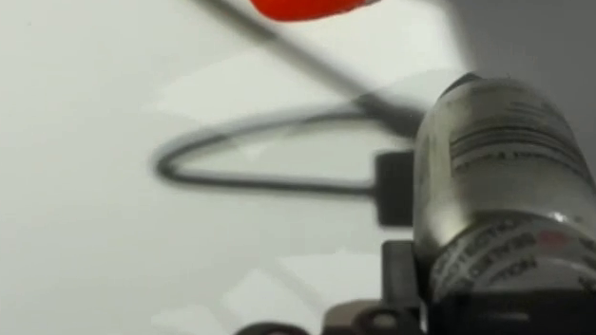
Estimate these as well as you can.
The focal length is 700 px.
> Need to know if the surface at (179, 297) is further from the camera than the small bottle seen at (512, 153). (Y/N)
Y.
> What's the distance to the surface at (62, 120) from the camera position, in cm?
25.5
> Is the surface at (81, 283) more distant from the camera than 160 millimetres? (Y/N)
Y.
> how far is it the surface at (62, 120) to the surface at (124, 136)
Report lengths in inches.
0.9
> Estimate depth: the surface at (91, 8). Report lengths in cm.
23.1
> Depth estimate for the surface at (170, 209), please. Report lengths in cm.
26.3
